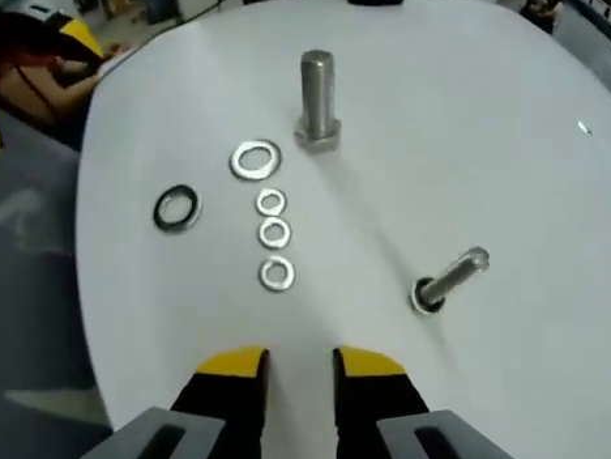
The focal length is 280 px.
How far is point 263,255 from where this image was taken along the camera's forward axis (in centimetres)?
15.2

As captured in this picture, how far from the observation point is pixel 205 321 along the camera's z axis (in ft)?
0.443

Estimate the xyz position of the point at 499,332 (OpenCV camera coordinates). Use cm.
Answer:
(11.3, 5.9, 12.4)

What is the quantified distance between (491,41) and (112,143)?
0.570m

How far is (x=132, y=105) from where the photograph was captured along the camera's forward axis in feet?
0.762

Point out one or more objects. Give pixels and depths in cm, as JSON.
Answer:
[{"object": "large bolt", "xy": [316, 98], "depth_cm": 15.1}, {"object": "small washers", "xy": [274, 234], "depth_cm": 15.7}]

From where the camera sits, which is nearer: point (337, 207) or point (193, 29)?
point (337, 207)

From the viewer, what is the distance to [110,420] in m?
0.104

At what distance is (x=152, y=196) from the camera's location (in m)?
0.174

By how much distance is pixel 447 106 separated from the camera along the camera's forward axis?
210 mm

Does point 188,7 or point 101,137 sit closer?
point 101,137

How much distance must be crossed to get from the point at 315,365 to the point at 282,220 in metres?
0.083

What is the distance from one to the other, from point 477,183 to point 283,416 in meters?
0.191

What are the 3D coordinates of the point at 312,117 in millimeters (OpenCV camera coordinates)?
(5, -70, 164)

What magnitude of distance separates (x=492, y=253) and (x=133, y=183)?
10.11 inches

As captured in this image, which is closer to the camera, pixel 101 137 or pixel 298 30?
pixel 101 137

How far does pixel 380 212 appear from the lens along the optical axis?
0.162 metres

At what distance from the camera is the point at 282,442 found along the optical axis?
10.5 cm
